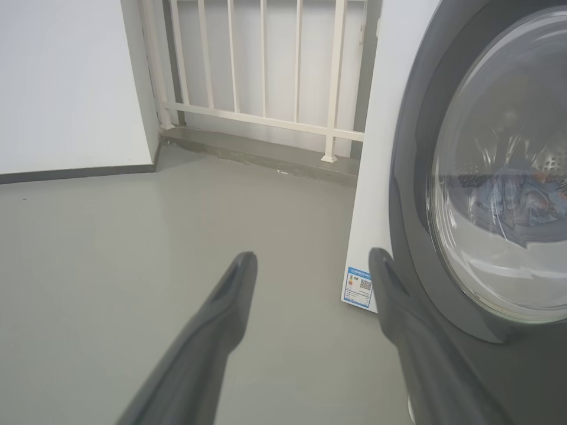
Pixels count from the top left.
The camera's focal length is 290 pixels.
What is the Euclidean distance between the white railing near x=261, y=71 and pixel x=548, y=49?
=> Around 47.7 in.
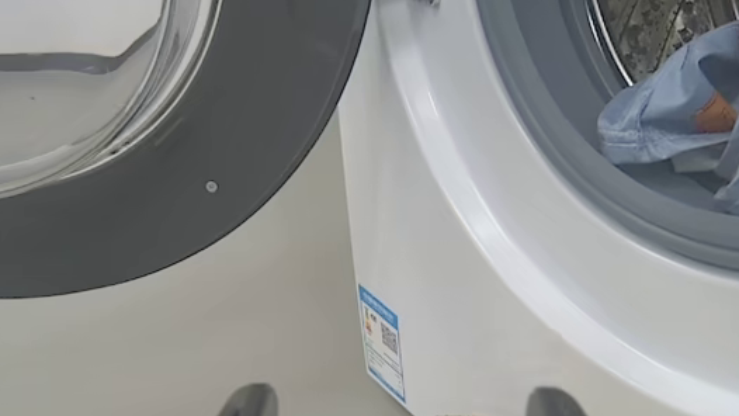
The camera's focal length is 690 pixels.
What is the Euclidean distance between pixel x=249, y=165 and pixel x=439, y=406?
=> Around 10.5 in.
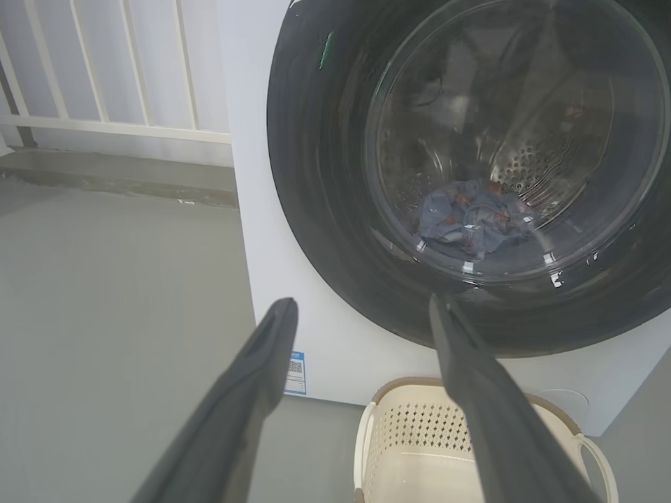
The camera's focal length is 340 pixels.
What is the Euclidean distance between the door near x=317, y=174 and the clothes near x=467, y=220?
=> Around 8.4 in.
